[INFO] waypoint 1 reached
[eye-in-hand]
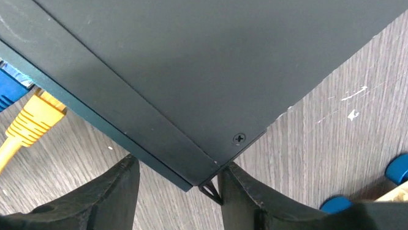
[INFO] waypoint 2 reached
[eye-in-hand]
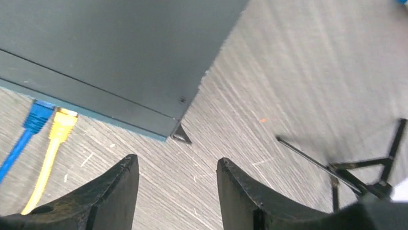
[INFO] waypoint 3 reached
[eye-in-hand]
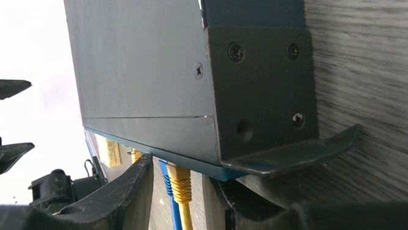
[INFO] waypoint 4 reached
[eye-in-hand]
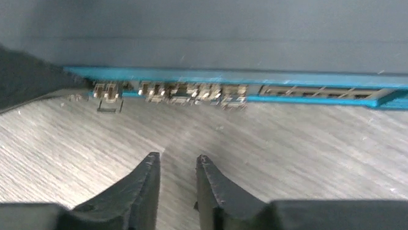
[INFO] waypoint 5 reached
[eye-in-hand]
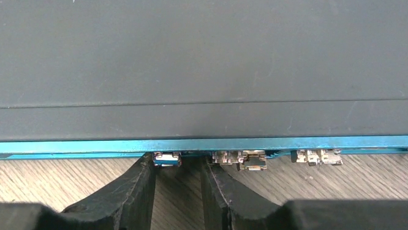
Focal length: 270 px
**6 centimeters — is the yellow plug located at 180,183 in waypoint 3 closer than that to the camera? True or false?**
false

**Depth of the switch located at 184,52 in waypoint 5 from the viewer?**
Maybe 12.6 centimeters.

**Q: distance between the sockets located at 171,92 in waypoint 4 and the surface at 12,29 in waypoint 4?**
Estimated: 9.6 centimeters.

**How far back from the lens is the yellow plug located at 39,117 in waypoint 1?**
I'd say 9.5 centimeters.

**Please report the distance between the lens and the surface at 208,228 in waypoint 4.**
8.2 centimeters, roughly.

